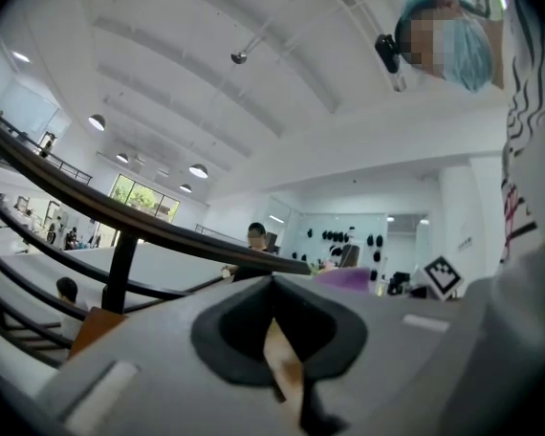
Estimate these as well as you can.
Input: Tell me how far into the scene pixel (263,135) sits, measured from the camera. Roughly is fine. Say it as you would aloud.
Output: three hundred eighty-seven centimetres
Input: Pixel (385,187) — depth? Roughly is fine. Say it as you would aloud.
Output: three hundred fifty centimetres
Input: In this image, is pixel (244,128) over 170 centimetres away from the camera?
Output: yes
Input: Camera distance of pixel (186,122)? Roughly is fine. Say it as you would aloud.
Output: three hundred fifty-nine centimetres
Input: how far away is pixel (313,183) from the camera in this shot
Roughly is fine. Say it as you would aloud.
Output: two hundred fifty-three centimetres
Input: Between pixel (164,210) and pixel (153,140), which is further from where the shot was taken?
Output: pixel (164,210)
